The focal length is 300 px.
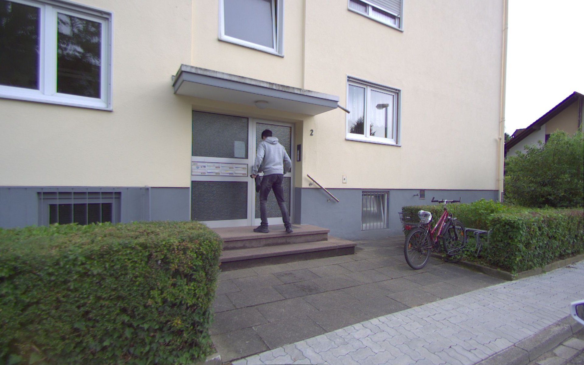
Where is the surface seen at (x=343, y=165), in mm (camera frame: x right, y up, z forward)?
(1109, 424, 6690)

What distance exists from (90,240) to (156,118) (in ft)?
14.1

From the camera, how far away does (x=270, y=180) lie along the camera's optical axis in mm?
4958

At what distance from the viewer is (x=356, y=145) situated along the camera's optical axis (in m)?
6.83

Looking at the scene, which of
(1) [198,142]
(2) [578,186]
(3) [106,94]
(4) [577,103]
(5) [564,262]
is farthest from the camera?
(4) [577,103]

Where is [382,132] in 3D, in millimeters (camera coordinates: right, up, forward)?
(2263, 1290, 7681)

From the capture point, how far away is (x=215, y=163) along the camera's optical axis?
5.46m

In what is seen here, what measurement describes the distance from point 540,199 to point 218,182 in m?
8.16

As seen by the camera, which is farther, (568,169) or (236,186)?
(568,169)

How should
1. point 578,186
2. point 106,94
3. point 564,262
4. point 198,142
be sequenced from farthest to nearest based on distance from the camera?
point 578,186
point 564,262
point 198,142
point 106,94

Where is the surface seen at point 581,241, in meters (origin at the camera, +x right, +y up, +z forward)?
(5.93, -1.11, 6.18)

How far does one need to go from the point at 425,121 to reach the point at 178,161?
645cm

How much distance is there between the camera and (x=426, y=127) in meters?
8.17

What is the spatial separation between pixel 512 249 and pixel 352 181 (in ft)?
10.4

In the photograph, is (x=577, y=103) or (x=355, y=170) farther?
(x=577, y=103)

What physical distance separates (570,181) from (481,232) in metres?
3.60

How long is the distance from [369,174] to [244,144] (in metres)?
3.07

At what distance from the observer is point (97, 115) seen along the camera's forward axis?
431 centimetres

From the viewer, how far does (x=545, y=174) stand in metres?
7.35

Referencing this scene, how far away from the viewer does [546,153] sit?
7.40 meters

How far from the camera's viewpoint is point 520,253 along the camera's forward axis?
15.5 feet

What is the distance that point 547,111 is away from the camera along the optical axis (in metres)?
33.1

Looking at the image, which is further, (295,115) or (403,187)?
(403,187)
